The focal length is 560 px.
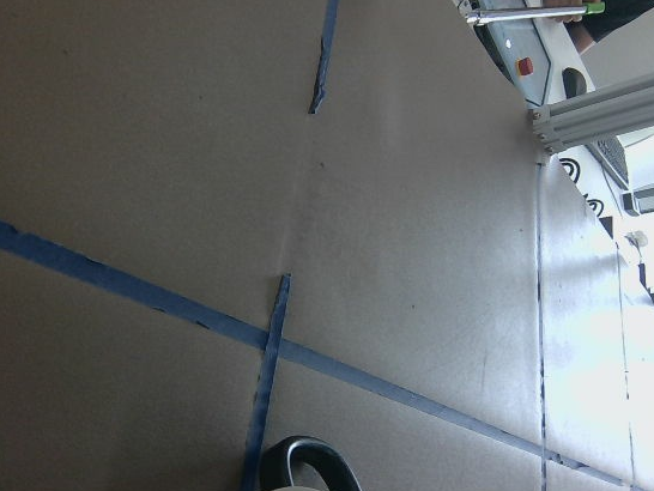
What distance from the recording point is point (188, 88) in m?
0.273

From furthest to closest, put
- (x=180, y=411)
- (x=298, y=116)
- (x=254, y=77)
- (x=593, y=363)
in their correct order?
(x=593, y=363) → (x=298, y=116) → (x=254, y=77) → (x=180, y=411)

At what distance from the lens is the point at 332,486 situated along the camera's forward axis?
0.953 feet

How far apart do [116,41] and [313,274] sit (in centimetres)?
15.8

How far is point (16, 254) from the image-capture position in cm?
19.7

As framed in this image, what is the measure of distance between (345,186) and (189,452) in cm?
19.3

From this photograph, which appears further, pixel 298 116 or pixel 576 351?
pixel 576 351

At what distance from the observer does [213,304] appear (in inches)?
10.37

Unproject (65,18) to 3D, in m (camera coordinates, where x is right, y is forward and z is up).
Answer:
(-0.108, 0.228, 0.093)

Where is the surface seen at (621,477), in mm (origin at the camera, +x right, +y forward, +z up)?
(405, 763, -319)

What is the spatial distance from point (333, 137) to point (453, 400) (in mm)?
222

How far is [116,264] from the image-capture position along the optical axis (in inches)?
8.96

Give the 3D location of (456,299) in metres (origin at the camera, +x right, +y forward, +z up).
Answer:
(0.108, 0.462, -0.045)

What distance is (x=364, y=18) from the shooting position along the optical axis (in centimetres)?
41.7

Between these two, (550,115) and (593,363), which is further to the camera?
(593,363)

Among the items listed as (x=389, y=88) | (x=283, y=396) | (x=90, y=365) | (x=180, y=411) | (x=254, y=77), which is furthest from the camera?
(x=389, y=88)

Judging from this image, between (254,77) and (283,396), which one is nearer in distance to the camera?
(283,396)

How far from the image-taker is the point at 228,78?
29.6cm

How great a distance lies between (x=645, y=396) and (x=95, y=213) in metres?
1.008

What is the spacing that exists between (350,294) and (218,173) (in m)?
0.118

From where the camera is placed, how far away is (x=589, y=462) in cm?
66.8

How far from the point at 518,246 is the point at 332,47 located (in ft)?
1.057

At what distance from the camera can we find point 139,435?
0.223 m
